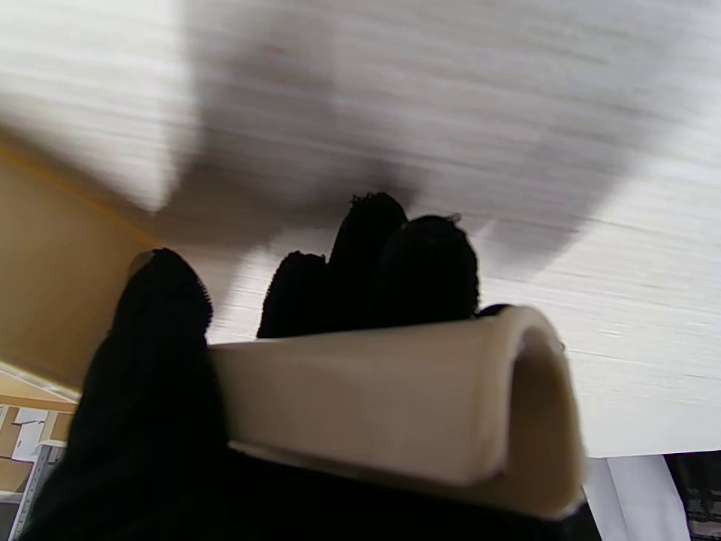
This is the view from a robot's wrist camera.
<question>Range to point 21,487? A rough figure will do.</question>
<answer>Roughly 64 cm.</answer>
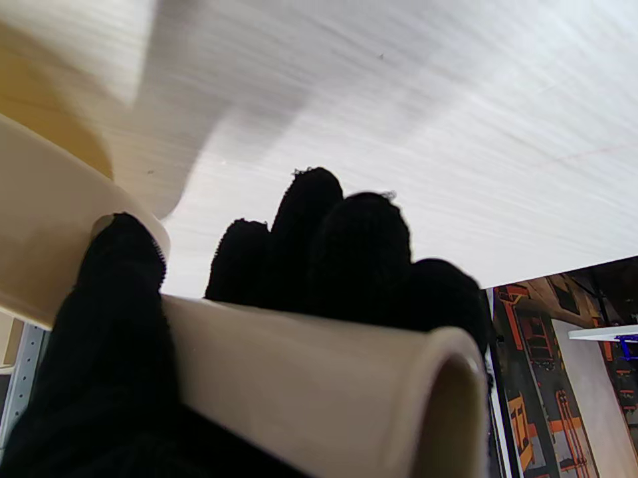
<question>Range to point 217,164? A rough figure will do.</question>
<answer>Roughly 17 cm.</answer>
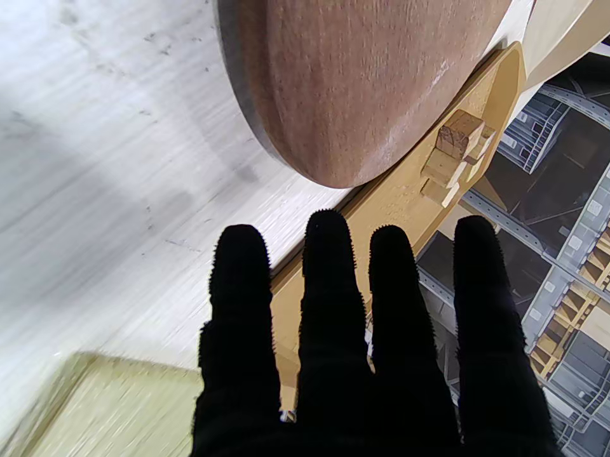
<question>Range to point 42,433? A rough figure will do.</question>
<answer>Roughly 15 cm.</answer>
